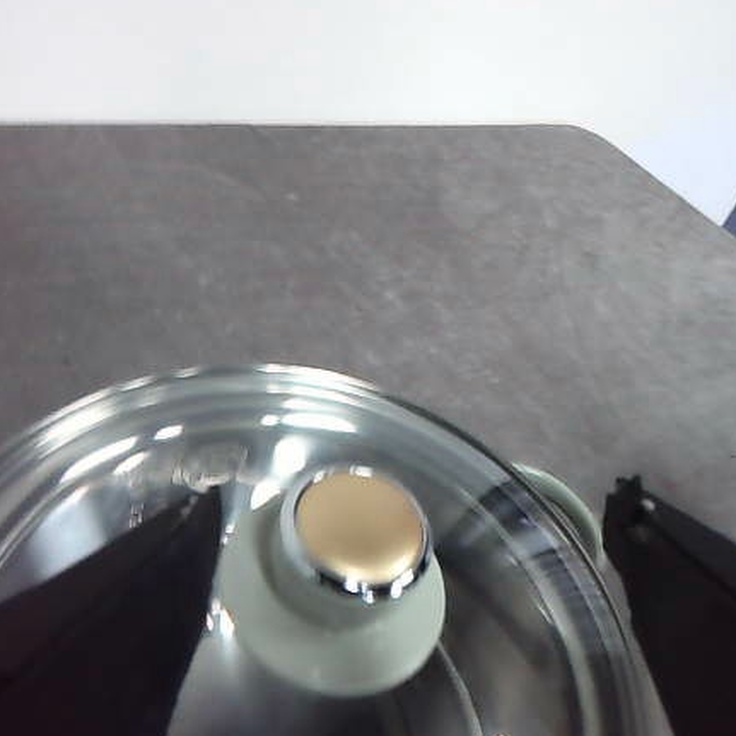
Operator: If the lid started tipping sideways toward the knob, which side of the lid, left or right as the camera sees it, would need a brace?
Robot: Right.
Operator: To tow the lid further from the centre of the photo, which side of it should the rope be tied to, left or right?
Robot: Left.
